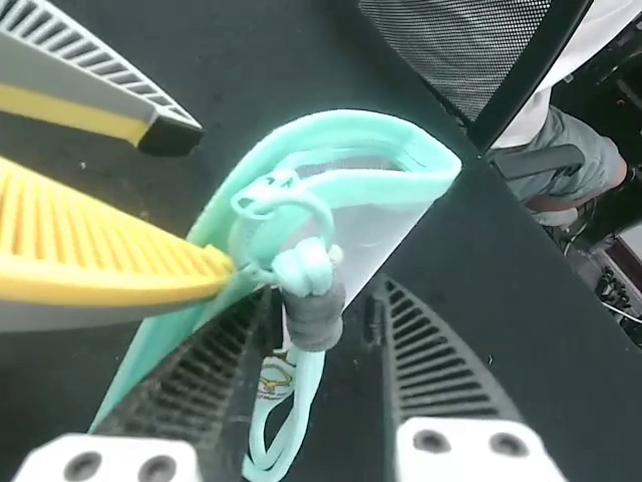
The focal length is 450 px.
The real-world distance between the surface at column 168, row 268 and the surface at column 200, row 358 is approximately 0.8 in.
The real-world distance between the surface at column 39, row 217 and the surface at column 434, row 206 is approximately 15.6 in.
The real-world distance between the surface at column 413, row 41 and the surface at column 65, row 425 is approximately 25.9 in.
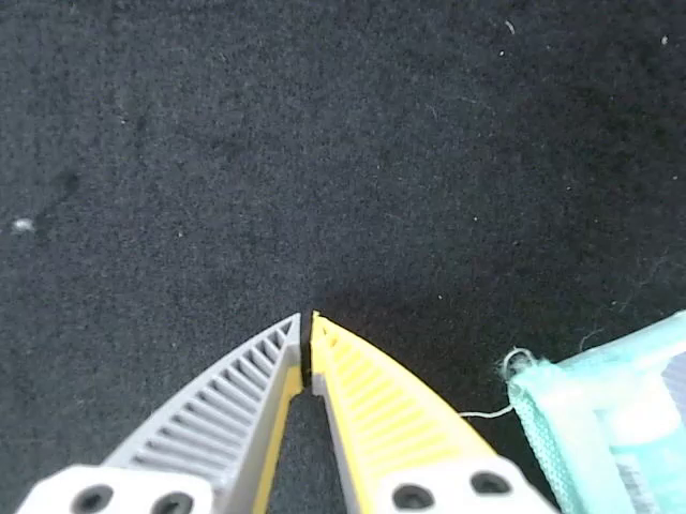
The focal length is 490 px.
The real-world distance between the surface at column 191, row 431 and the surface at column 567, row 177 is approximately 4.6 in.
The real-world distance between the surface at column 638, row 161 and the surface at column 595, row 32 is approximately 1.6 in.
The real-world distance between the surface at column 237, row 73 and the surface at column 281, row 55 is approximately 0.6 in.
